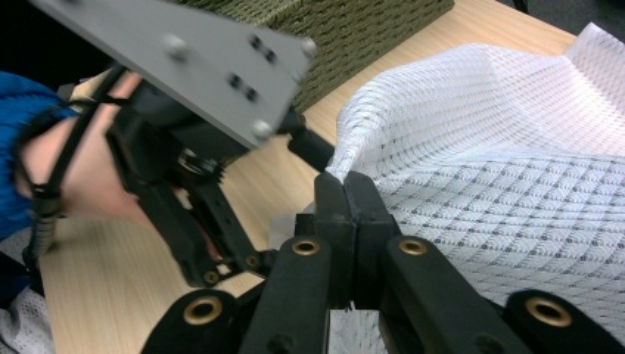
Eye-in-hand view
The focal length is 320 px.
Operator: Estimate depth: the grey three-cornered metal plate near (199, 59). (in centimetres) Roughly is fine.
Robot: 11
Operator: How much further away from here is point (102, 270) than point (208, 258)? (in centimetres) Roughly is fine.
Robot: 13
Operator: What's the spatial distance between the grey three-cornered metal plate near (199, 59) and point (510, 39)? (in centimetres) Roughly is fine.
Robot: 38
Operator: What distance separates point (92, 193) from the camera? (in centimetres) Roughly is fine.
Robot: 17
Operator: Which one is closer up, point (111, 241) or point (70, 164)?
Robot: point (70, 164)
